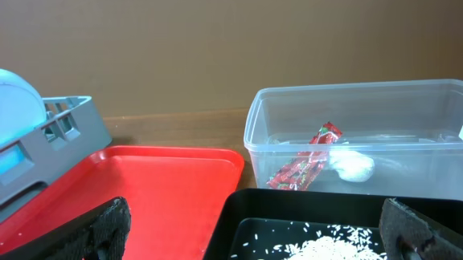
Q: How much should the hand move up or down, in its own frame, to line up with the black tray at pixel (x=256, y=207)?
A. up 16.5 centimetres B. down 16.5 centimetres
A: B
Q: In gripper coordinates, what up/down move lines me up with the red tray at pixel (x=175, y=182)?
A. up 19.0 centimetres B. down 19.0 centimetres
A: B
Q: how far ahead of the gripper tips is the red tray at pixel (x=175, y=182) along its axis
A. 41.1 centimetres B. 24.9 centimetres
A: B
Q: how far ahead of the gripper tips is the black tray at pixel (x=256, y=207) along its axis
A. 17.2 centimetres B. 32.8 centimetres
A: A
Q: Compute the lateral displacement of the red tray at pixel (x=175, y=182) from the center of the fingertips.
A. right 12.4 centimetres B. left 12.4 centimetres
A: B
